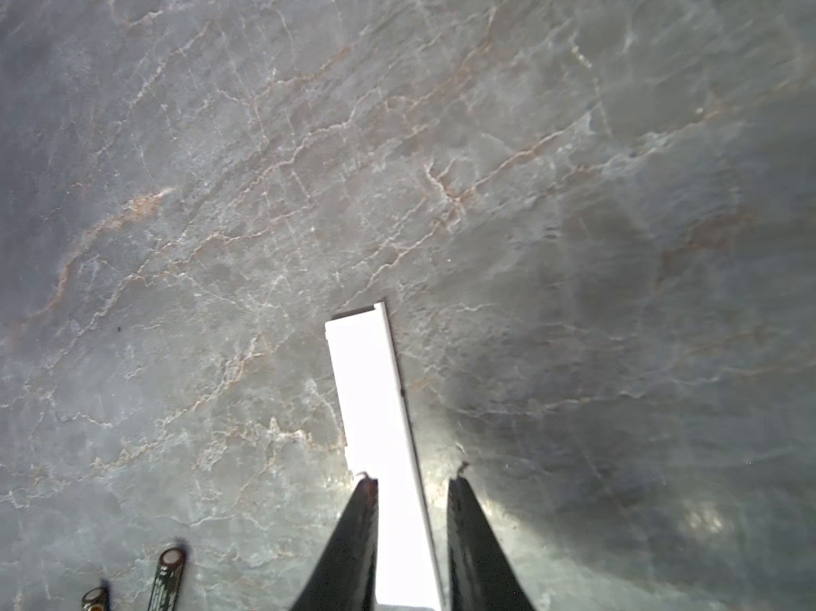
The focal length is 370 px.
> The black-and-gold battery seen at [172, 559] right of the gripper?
Nope
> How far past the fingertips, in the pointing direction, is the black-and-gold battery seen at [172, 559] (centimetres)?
Approx. 3.6 cm
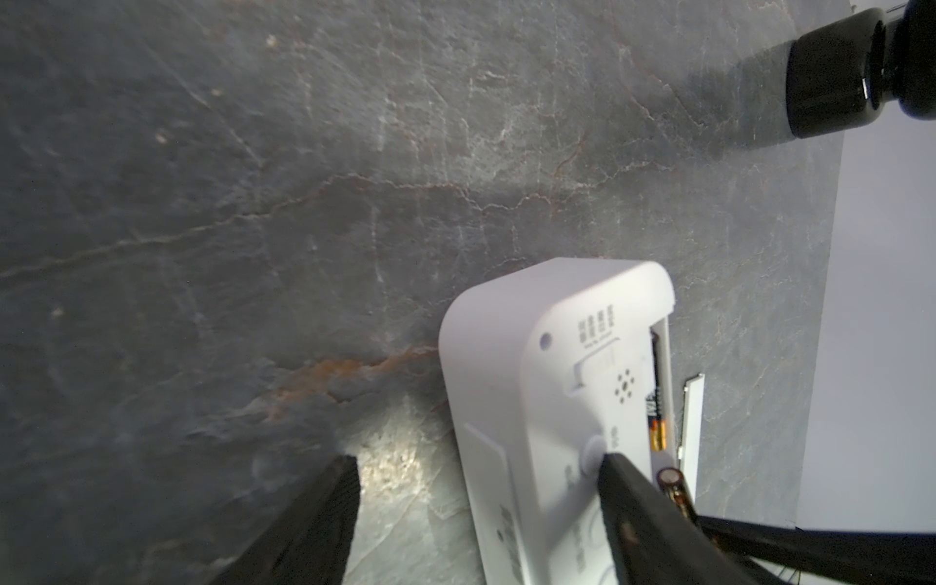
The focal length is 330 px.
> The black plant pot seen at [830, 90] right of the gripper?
Yep
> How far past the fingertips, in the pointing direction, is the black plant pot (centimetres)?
Approx. 27.2 cm
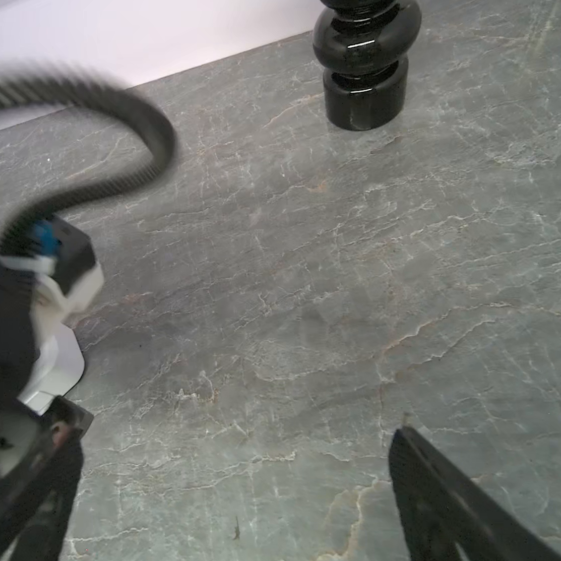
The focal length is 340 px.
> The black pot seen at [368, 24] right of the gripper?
Yep
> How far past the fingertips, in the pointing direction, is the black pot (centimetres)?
Approx. 32.1 cm
